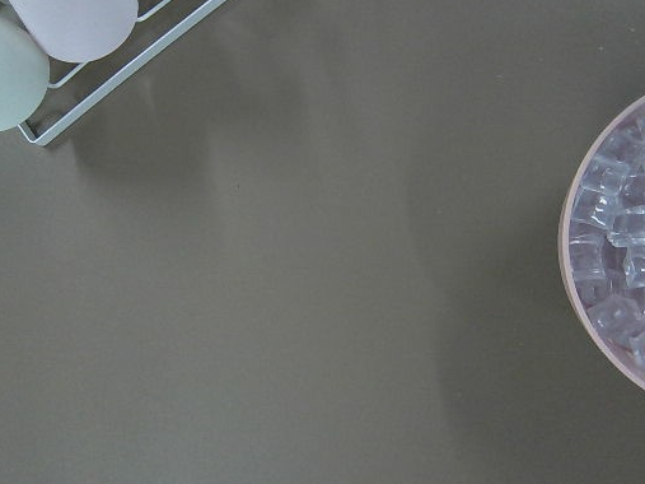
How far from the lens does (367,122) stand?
0.46 m

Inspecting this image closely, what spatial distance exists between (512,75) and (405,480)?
0.31 m

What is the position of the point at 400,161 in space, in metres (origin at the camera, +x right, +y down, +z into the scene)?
(0.059, -0.061, 0.452)

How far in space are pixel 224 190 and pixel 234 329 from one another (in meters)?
0.11

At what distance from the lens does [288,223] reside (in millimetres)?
460

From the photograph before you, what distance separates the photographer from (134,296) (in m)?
0.47

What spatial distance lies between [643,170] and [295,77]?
0.823 ft

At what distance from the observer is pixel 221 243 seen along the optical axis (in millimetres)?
465

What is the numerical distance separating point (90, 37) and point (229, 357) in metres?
0.25

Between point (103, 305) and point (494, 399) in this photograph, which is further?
point (103, 305)

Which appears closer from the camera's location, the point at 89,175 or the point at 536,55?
the point at 536,55

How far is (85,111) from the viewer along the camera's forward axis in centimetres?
47.8

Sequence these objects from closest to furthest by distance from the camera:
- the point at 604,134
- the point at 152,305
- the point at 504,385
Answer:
the point at 604,134, the point at 504,385, the point at 152,305

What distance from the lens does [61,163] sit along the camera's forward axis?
480 millimetres

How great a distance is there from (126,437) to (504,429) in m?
0.29

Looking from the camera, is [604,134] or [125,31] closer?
[604,134]

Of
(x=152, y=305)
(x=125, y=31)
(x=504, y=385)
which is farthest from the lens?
(x=152, y=305)

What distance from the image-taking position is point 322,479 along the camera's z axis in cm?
45.2

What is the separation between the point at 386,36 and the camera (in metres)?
0.46

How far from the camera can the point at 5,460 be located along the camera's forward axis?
0.48 metres

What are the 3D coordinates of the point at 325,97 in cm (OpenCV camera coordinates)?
(0.2, -11.2, 45.9)

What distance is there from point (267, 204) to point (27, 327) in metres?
0.23

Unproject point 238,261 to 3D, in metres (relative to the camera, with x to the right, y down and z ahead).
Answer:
(-0.066, 0.016, 0.463)
